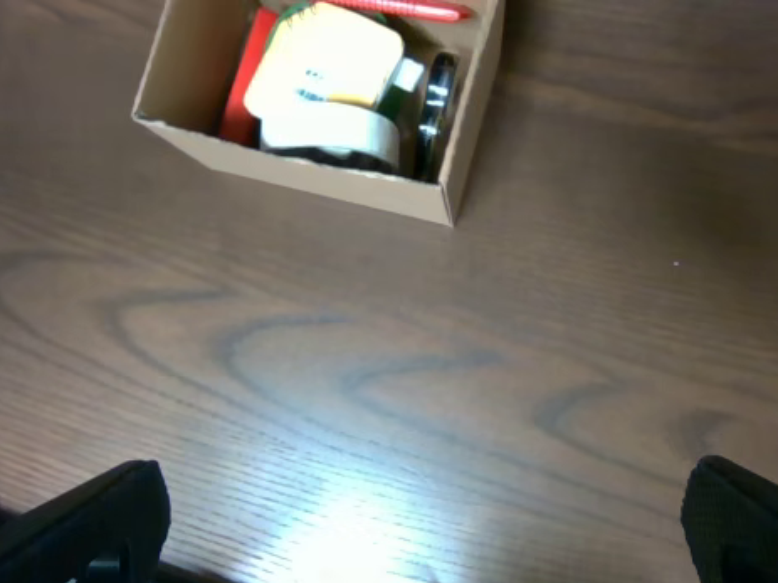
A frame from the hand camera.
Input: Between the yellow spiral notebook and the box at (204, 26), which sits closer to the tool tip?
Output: The yellow spiral notebook.
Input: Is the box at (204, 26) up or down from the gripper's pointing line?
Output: Up.
